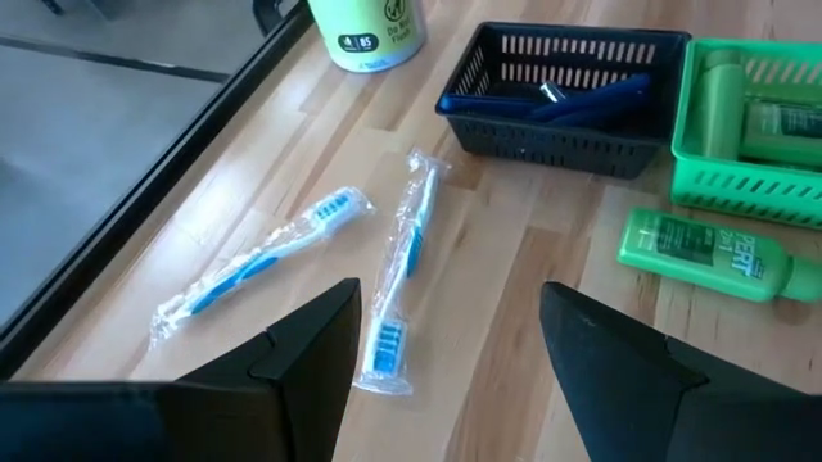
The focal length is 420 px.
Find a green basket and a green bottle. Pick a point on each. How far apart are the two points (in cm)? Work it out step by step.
Green basket: at (740, 188), depth ~ 24.2 cm
Green bottle: at (735, 262), depth ~ 23.2 cm
Difference in the image plane ~ 4.5 cm
Depth difference = 24.2 - 23.2 = 1.0 cm
Total distance = sqrt(difference in the image plane**2 + depth difference**2) = sqrt(4.5**2 + 1.0**2) = 4.6 cm
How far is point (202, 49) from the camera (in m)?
2.272
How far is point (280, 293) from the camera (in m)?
0.308
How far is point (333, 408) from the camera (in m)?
0.083
